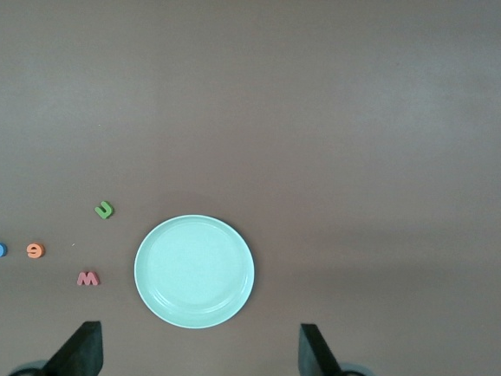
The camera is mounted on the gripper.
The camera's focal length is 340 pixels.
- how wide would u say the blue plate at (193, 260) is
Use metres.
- 0.197 m
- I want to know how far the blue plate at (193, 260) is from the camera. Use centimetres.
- 57.0 cm
